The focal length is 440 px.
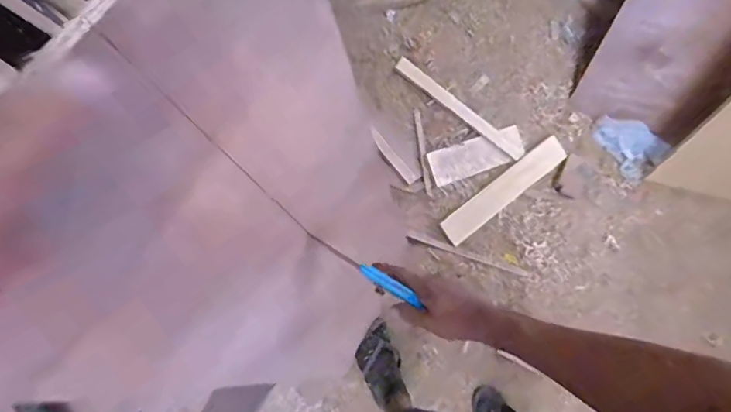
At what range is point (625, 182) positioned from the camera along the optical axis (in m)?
1.512

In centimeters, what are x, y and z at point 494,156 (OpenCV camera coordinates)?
(42.4, -16.4, 145.2)

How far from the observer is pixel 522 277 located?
4.634 ft

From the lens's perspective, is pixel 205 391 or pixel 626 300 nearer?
pixel 205 391

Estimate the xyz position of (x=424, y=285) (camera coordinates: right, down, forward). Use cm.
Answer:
(8.2, 10.9, 60.8)

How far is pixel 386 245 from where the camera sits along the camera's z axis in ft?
4.343

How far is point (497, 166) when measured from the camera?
146.2 cm

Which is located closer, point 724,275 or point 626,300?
point 626,300

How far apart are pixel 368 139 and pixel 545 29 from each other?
0.738 metres

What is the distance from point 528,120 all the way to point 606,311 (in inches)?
26.68

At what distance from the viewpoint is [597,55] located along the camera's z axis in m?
1.432

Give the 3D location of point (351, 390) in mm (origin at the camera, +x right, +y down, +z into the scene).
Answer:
(-43, 560, 1337)

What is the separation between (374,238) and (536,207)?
575 millimetres

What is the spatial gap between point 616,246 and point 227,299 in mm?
1249

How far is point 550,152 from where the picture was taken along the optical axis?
4.847 feet

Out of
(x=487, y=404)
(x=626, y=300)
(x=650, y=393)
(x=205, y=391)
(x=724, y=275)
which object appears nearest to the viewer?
(x=650, y=393)

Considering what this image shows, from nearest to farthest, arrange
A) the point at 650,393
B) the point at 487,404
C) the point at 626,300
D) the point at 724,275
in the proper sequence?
the point at 650,393
the point at 487,404
the point at 626,300
the point at 724,275

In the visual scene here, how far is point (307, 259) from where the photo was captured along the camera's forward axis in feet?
4.317

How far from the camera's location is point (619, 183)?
150.8 cm

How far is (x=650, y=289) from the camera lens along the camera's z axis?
4.803 feet

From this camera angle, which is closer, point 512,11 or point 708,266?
point 512,11

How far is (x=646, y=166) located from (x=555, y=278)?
1.734ft

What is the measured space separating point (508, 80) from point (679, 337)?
1.011 m
